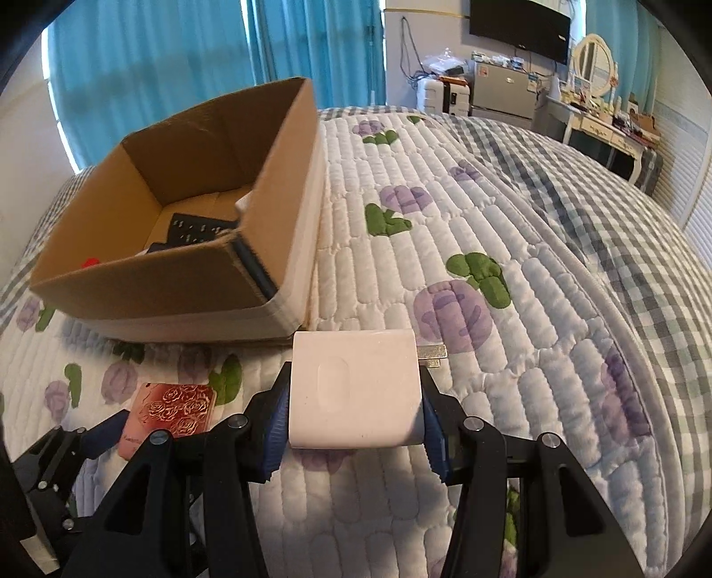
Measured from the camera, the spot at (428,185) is 22.9 cm away.
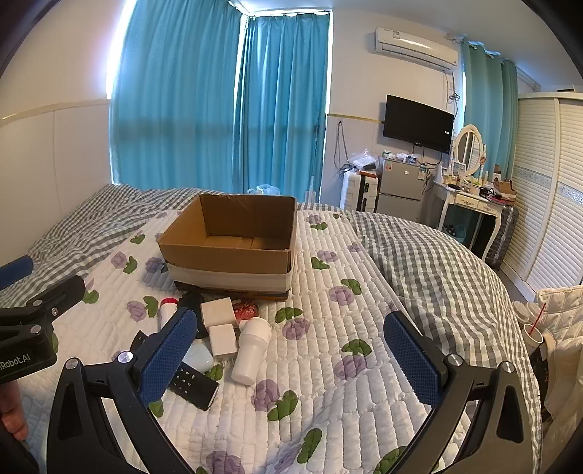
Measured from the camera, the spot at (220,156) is 191.6 cm away.
